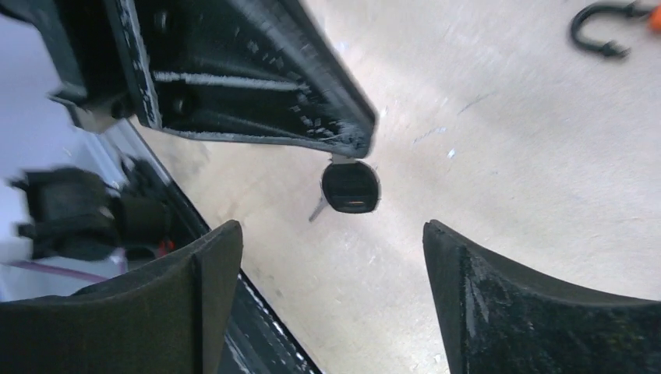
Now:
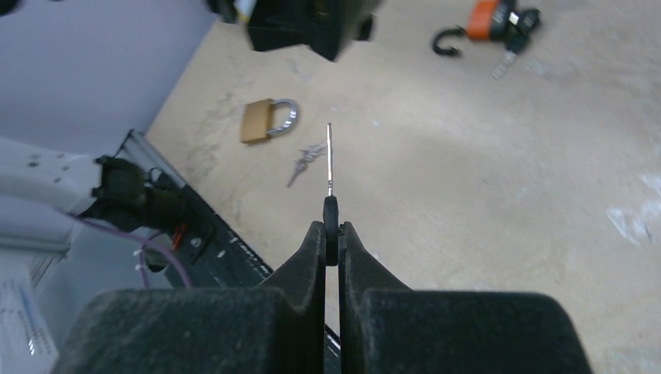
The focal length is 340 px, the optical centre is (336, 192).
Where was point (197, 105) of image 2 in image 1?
hidden
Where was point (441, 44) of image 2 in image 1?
[587, 32]
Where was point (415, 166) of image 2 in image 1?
[514, 241]
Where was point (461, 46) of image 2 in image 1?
[629, 40]
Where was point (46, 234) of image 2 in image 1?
hidden
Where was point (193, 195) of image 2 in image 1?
[181, 199]
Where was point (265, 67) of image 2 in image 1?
hidden
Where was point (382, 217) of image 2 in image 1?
hidden
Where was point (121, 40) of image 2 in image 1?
out of view
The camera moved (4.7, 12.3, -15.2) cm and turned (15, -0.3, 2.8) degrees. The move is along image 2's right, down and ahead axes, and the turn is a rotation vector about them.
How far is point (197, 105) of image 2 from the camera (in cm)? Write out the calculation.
Same point in image 1: hidden, so can't triangulate
Depth ≈ 63.7 cm
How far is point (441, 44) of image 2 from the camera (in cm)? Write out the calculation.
Same point in image 1: (587, 32)
Lens distortion: small
With the camera's turn undone = (587, 32) rotated by (-15, 0.3, -2.8) degrees = (563, 120)
Disparity in x = 563 - 441 = 122 px
Pixels from centre = 563 - 336 = 227 px
Depth = (focal length × move right - pixels from centre × move ahead) / disparity = (340 × 4.7 - 227 × (-15.2)) / 122 = (1598 - (-3450.4)) / 122 = 5048.4 / 122 = 41.4 cm
